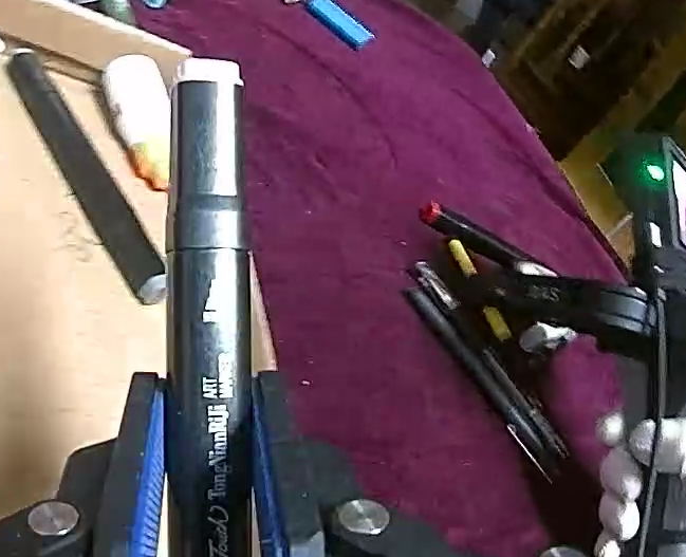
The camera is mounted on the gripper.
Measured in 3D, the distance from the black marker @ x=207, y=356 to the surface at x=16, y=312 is 12.6 cm.
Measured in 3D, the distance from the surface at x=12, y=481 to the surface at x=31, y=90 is 18.4 cm.
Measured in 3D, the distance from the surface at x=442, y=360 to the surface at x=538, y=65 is 357.2 cm.
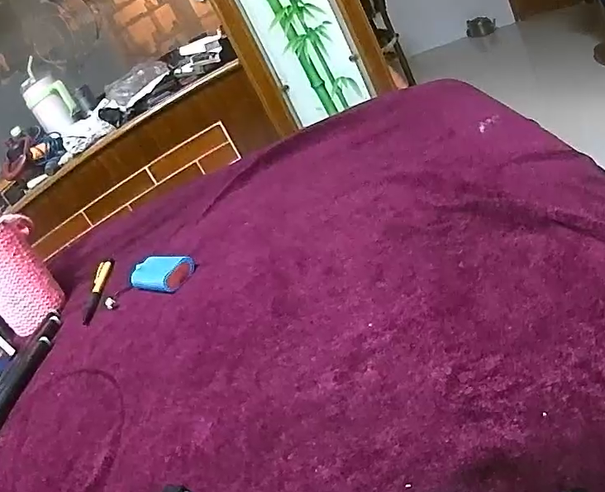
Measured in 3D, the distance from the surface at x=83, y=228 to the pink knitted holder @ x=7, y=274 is 77.9 cm.
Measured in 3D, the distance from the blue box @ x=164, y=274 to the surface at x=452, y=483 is 31.4 cm.
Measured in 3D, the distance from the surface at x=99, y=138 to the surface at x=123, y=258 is 72.9 cm.
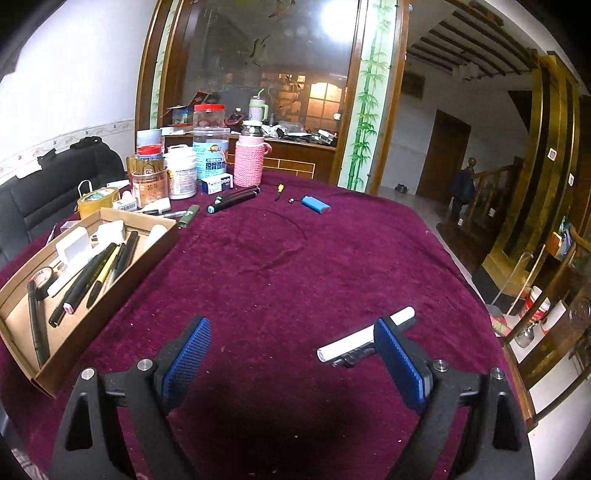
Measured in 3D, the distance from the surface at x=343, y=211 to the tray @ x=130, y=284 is 48.9 cm.
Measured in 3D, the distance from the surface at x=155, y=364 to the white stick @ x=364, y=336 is 20.5 cm.
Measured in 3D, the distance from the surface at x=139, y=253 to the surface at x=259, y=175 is 40.0 cm.
